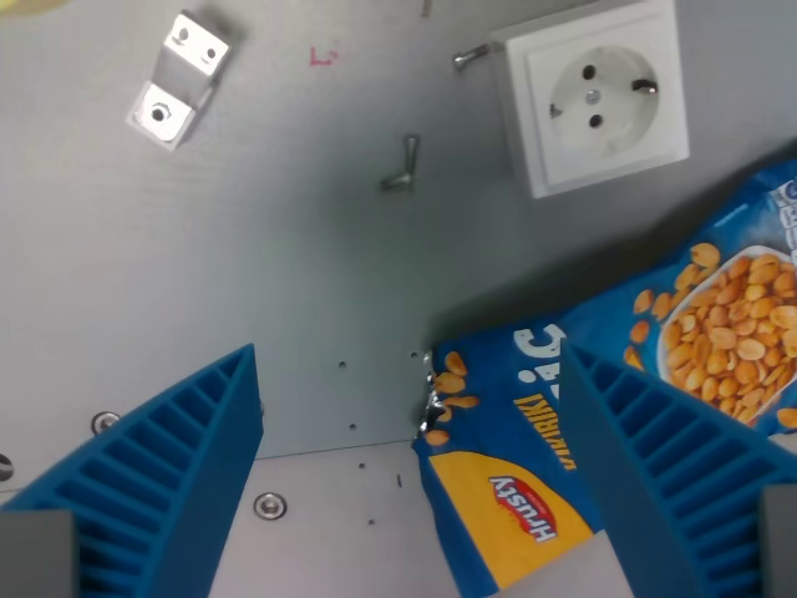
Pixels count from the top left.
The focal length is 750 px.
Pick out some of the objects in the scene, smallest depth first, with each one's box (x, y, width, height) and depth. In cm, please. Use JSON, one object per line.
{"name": "metal bracket", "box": [127, 12, 103, 139], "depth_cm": 29.3}
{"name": "white power socket", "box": [489, 0, 200, 198], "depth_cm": 29.5}
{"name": "metal screw", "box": [452, 44, 37, 28], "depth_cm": 31.8}
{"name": "blue peanut snack bag", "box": [413, 162, 384, 436], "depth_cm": 33.9}
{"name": "metal screw", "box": [381, 135, 40, 57], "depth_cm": 34.0}
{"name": "metal screw", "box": [91, 411, 30, 25], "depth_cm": 38.7}
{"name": "metal screw", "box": [0, 453, 15, 29], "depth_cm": 39.8}
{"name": "metal screw", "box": [254, 492, 32, 29], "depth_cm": 40.7}

